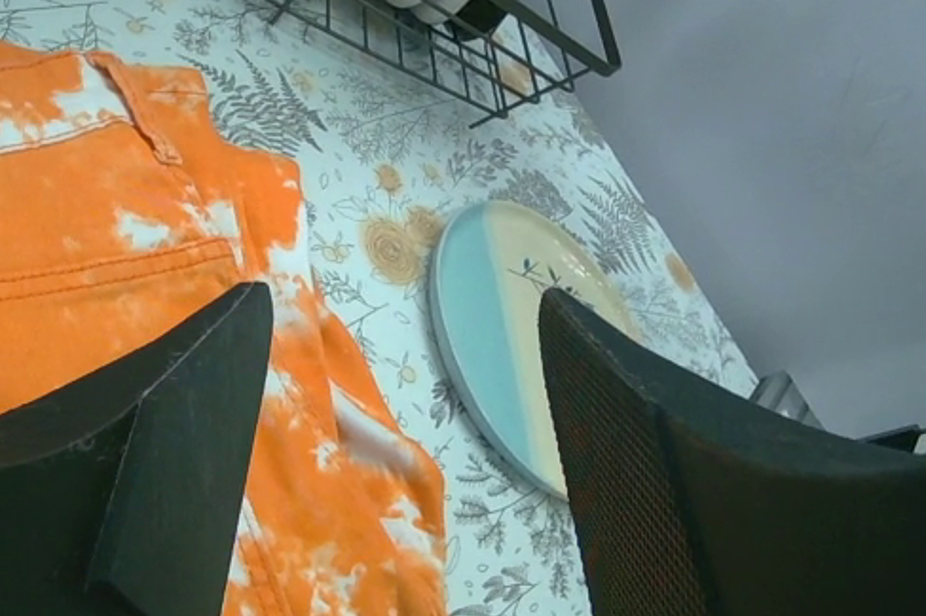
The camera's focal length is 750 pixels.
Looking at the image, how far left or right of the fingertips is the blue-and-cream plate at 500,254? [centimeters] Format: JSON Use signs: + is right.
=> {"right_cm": 6.2}
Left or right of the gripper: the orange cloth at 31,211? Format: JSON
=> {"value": "left"}
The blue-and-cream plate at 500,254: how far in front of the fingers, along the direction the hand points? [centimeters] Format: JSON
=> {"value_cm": 21.5}
